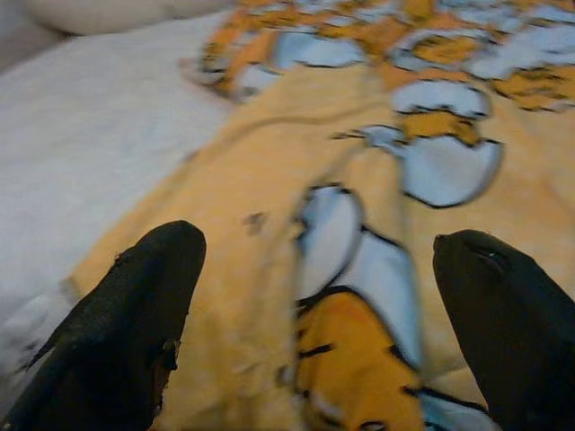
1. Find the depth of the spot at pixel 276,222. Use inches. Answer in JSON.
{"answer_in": 12.9}
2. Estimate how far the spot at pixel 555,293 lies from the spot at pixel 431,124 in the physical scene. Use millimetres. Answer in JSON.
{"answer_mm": 414}
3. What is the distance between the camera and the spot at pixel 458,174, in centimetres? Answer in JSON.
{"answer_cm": 37.5}
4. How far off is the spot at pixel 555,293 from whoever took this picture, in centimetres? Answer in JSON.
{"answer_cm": 6.8}
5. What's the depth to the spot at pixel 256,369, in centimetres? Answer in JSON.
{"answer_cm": 30.6}
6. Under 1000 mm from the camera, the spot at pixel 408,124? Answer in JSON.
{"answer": true}
